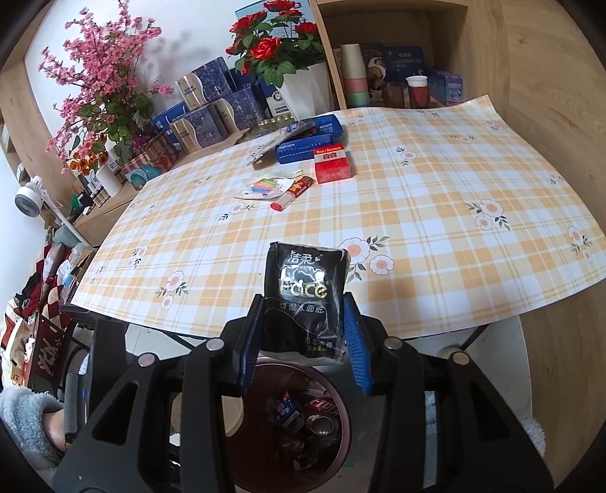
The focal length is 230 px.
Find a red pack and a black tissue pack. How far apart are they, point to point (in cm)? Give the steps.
Red pack: pixel (333, 167), depth ≈ 36.1 cm
Black tissue pack: pixel (303, 278), depth ≈ 12.3 cm
Offset in the image plane ≈ 14.9 cm
Depth offset = 36.1 - 12.3 = 23.8 cm
Distance = √(offset in the image plane² + depth offset²) = √(14.9² + 23.8²) = 28.1 cm
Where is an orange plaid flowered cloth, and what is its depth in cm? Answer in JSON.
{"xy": [459, 228], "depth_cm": 24.3}
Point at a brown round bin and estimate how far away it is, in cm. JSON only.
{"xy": [260, 442], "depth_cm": 36.9}
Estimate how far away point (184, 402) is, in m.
0.047
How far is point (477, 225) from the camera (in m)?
0.237
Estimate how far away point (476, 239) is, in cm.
22.6
